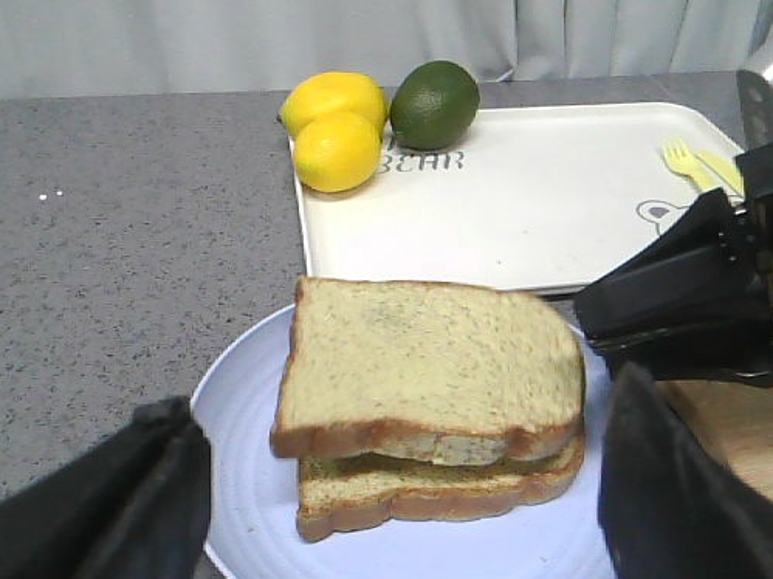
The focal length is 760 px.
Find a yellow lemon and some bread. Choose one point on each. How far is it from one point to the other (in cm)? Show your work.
Yellow lemon: at (336, 150), depth ≈ 54.9 cm
Bread: at (454, 375), depth ≈ 34.5 cm
Offset in the image plane ≈ 15.8 cm
Depth offset = 54.9 - 34.5 = 20.4 cm
Straight-line distance = √(offset in the image plane² + depth offset²) = √(15.8² + 20.4²) = 25.8 cm
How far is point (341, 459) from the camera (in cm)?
34.6
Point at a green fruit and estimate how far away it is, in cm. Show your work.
Position in the image: (437, 101)
Opposite edges: (435, 61), (435, 149)
Apparent size = 149 - 61 = 88 px
True size ≈ 7.1 cm
Distance = focal length · true size / apparent size = 760 · 7.1 / 88 = 61.3 cm
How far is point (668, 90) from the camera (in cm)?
78.1
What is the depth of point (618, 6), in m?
0.762
